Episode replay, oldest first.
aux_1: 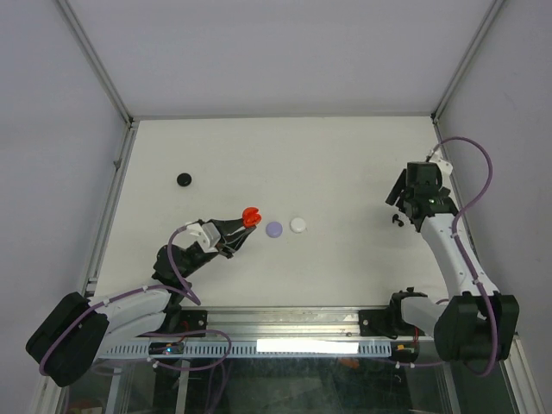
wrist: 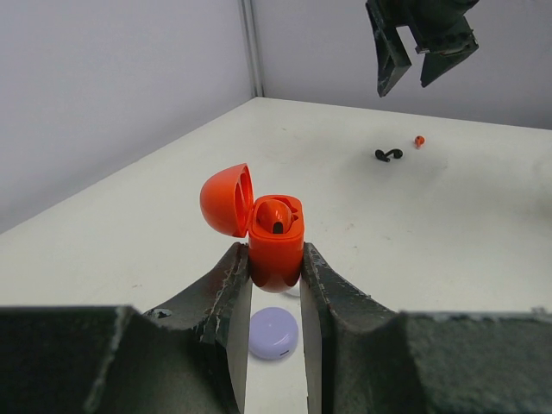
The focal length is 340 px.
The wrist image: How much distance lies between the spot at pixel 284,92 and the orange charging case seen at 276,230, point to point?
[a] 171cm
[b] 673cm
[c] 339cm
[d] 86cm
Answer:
d
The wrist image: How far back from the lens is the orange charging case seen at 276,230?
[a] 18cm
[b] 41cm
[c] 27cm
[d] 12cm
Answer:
d
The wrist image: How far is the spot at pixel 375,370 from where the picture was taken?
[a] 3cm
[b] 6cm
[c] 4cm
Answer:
c
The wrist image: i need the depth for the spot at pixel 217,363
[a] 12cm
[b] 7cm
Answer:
b
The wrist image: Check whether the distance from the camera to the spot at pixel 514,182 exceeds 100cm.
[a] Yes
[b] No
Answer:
b
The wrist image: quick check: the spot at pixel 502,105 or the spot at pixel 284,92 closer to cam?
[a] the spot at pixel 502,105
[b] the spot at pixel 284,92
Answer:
a
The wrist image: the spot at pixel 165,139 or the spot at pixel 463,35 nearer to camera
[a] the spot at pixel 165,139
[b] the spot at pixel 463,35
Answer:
b
